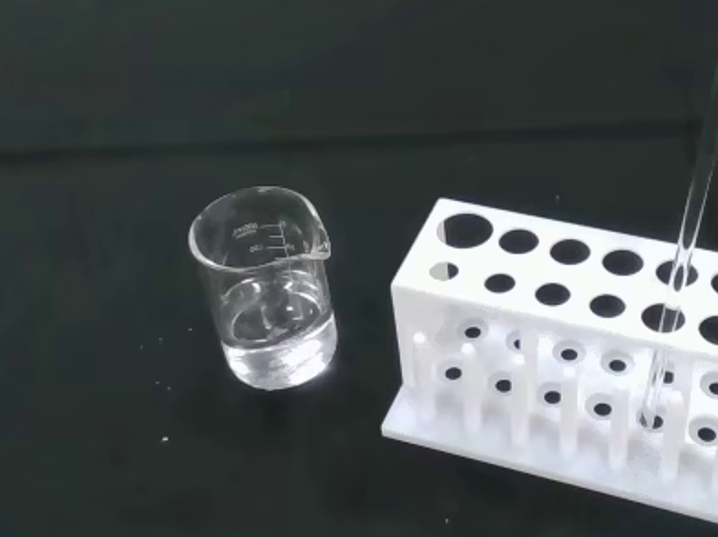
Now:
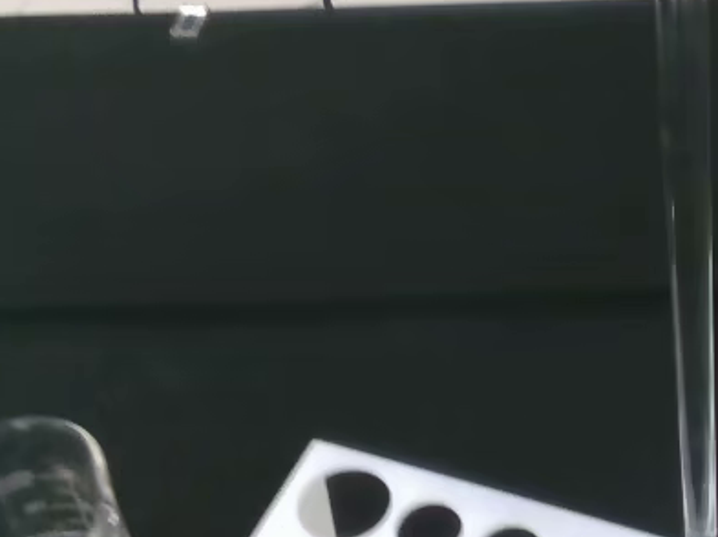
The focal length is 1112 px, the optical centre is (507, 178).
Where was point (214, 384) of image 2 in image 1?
[340, 190]
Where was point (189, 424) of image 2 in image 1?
[328, 215]
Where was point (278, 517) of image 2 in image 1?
[426, 237]
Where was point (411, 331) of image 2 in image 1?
[474, 154]
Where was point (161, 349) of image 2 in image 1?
[298, 169]
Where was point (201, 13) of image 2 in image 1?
out of view
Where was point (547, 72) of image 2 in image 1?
out of view
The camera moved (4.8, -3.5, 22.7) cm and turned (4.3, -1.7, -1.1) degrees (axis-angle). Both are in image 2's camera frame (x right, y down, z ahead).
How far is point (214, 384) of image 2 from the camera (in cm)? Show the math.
Match in image 1: (340, 190)
Lens distortion: small
With the camera's turn undone = (340, 190) rotated by (-4.3, 1.7, 1.1) degrees = (372, 271)
Parallax in x = 372 - 214 = 158 px
Pixels from centre = 372 - 507 = -135 px
Depth = (focal length × move right - pixels from centre × move ahead) / parallax = (1112 × 4.8 - (-135) × 22.7) / 158 = (5337.6 - (-3064.5)) / 158 = 8402.1 / 158 = 53.2 cm
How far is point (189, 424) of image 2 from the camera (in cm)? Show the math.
Match in image 1: (328, 215)
Lens distortion: small
With the camera's turn undone = (328, 215) rotated by (-4.3, 1.7, 1.1) degrees = (359, 295)
Parallax in x = 359 - 189 = 170 px
Pixels from centre = 359 - 507 = -148 px
Depth = (focal length × move right - pixels from centre × move ahead) / parallax = (1112 × 4.8 - (-148) × 22.7) / 170 = (5337.6 - (-3359.6)) / 170 = 8697.2 / 170 = 51.2 cm
